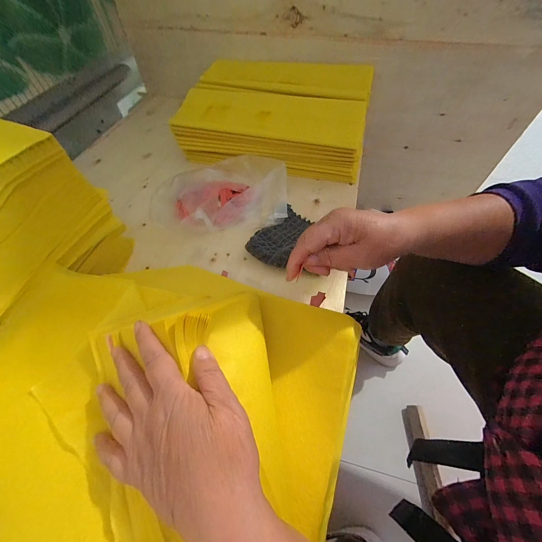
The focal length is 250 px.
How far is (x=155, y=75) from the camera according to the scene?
69.9 cm

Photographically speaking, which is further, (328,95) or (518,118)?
(518,118)

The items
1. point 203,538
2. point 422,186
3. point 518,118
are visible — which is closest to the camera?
point 203,538

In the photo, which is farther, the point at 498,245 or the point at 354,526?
the point at 354,526

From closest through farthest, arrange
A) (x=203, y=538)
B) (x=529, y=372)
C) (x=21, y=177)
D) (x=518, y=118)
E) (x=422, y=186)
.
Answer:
1. (x=203, y=538)
2. (x=529, y=372)
3. (x=21, y=177)
4. (x=518, y=118)
5. (x=422, y=186)

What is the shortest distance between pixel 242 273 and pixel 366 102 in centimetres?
41.3

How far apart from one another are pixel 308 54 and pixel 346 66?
4.12 inches

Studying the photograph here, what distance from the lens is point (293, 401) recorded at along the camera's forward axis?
0.877 feet

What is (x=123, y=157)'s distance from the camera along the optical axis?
23.00 inches

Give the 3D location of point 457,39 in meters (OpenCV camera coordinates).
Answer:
(0.371, -0.461, 0.500)

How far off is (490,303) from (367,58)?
21.90 inches

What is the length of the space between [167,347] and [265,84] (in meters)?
0.57

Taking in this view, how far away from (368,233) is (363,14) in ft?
1.85

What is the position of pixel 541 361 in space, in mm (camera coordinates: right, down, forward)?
(220, 74, 204)

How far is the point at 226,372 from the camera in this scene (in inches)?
8.36

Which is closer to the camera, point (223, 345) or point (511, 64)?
point (223, 345)

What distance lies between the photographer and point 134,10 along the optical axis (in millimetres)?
611

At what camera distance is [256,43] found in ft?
1.95

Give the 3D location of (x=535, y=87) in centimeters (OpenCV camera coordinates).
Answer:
(55.8, -38.7, 52.8)

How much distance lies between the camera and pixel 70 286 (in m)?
0.29

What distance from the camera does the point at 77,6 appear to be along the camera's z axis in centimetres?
54.0

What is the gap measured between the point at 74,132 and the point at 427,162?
0.95 meters

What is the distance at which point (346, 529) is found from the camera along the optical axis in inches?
20.73
